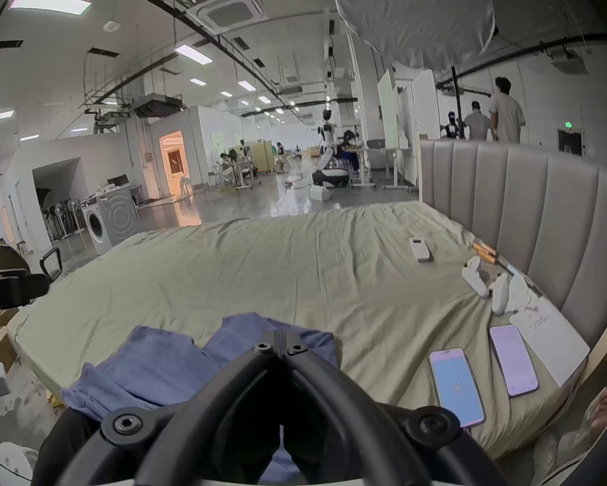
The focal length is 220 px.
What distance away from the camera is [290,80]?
251.38 inches

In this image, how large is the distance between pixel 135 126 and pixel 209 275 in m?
8.312

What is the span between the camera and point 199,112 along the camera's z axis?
5934mm

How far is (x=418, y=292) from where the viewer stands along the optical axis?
0.491m

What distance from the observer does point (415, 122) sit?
2.905 m

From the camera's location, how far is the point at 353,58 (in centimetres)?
460.4

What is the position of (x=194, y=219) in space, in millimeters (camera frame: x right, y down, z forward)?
(-1873, -399, 3498)

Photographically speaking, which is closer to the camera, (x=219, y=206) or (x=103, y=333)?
(x=103, y=333)

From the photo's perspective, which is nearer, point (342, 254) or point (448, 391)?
point (448, 391)

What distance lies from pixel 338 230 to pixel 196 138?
7.324m

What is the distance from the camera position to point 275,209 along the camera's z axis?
10.980ft

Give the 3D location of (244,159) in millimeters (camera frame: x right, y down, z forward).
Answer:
(-1870, -2680, 6597)

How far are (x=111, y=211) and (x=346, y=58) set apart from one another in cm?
743.2

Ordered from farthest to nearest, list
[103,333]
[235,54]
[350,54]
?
[350,54], [235,54], [103,333]

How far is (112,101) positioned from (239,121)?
15.034 ft

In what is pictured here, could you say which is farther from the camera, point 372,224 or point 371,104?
point 371,104

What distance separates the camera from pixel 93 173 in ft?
15.152

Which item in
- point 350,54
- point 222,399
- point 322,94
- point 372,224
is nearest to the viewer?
point 222,399

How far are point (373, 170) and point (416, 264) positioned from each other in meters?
5.482

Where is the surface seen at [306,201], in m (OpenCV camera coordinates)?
(0.048, -0.655, 3.493)

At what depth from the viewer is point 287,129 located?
270.79 inches

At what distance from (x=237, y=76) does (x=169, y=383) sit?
27.437 feet

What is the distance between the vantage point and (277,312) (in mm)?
491
